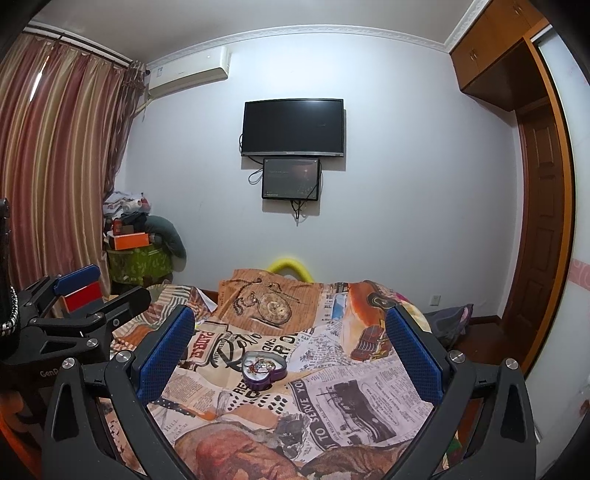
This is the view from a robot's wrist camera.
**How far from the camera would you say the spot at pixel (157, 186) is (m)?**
1.8 metres or so.

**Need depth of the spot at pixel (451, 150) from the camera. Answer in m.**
The camera is 1.3 metres from the spot at pixel (451, 150).

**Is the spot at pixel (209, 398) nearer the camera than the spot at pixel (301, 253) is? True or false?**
True

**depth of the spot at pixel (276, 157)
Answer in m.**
Maybe 1.5 metres.

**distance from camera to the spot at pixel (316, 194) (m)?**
1.5 metres, roughly.

